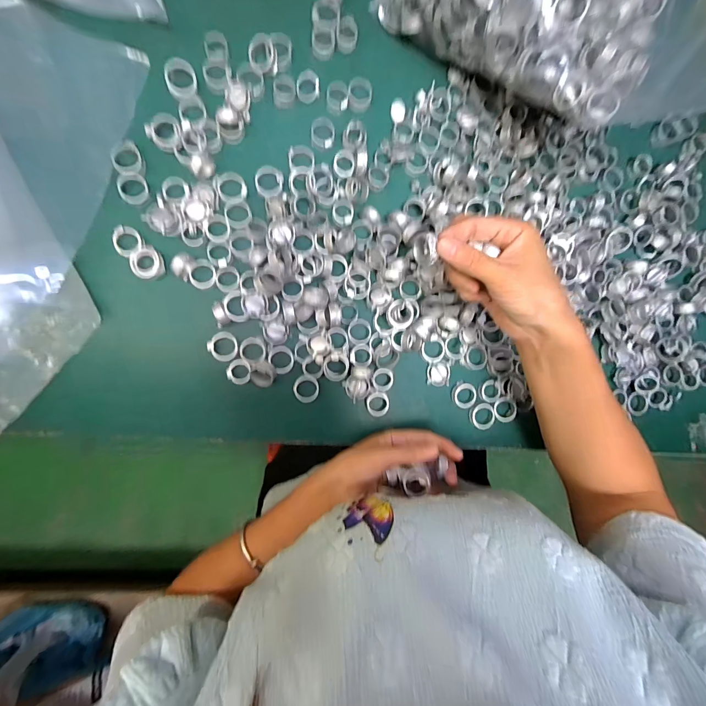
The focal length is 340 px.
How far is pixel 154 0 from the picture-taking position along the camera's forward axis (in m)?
0.298

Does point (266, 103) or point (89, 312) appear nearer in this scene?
point (89, 312)

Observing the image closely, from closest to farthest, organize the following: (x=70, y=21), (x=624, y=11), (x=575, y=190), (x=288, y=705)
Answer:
(x=288, y=705) → (x=624, y=11) → (x=70, y=21) → (x=575, y=190)

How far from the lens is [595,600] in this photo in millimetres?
201

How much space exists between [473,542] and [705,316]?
43.9 centimetres

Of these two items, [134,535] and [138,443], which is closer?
[138,443]

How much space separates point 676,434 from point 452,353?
328mm

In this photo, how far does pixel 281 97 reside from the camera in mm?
341

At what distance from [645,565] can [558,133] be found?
43.2cm

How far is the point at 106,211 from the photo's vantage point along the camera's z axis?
314 mm

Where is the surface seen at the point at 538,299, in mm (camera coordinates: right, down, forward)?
(131, -38, 240)

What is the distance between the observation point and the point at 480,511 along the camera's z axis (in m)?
0.243

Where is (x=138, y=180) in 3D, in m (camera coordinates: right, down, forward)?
(-0.204, -0.165, 0.322)

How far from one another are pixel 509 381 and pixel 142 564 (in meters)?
1.220

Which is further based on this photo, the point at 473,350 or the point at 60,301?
the point at 473,350

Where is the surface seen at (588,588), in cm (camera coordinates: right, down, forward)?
(14.3, 14.3, 20.5)

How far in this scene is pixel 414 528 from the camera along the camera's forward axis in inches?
8.95

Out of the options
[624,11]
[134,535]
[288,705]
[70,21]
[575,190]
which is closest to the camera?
[288,705]

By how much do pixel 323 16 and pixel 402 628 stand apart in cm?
51.8

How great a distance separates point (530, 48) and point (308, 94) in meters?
0.206

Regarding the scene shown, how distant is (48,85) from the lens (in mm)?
317

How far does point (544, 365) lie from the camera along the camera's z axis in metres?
0.283

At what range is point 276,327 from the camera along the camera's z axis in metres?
0.348
